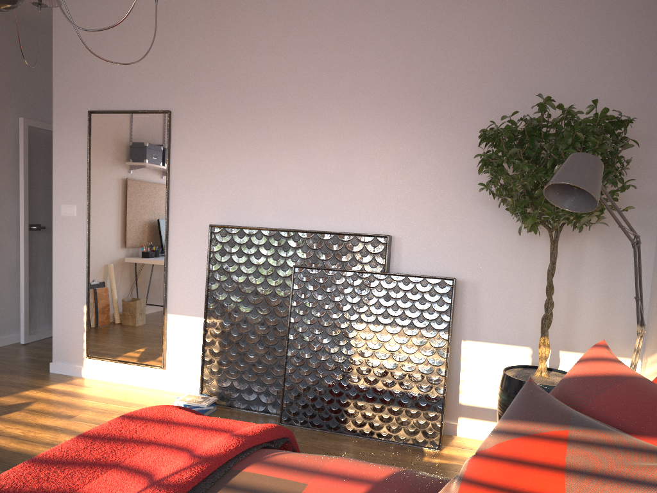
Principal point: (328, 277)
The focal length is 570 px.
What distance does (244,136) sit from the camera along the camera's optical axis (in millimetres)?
3846

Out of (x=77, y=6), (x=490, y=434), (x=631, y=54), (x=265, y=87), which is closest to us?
(x=490, y=434)

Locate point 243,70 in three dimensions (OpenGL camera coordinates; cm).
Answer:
(-57, 139, -381)

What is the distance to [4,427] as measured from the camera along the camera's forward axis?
11.0ft

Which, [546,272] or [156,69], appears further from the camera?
[156,69]

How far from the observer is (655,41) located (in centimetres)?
310

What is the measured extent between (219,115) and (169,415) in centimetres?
246

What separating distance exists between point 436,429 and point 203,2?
10.4 feet

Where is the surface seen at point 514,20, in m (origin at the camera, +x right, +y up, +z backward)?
(1.08, 1.49, -3.29)

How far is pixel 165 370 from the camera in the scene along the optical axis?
13.7 feet

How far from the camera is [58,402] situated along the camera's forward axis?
3814 millimetres

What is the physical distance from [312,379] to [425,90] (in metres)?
1.92

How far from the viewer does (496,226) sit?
342 centimetres

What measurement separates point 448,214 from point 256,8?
6.09ft

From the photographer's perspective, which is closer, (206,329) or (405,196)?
(405,196)

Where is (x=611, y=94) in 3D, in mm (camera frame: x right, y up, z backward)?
(1586, 1025, -3181)

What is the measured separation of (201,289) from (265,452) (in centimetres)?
229

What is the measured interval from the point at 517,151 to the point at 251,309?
194cm

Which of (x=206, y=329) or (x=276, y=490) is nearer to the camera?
(x=276, y=490)

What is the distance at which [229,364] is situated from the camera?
3877mm

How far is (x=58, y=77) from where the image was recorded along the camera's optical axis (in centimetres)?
424

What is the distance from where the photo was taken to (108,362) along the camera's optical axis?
4331mm

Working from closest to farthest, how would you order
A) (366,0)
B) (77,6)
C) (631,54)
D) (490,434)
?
1. (490,434)
2. (631,54)
3. (366,0)
4. (77,6)
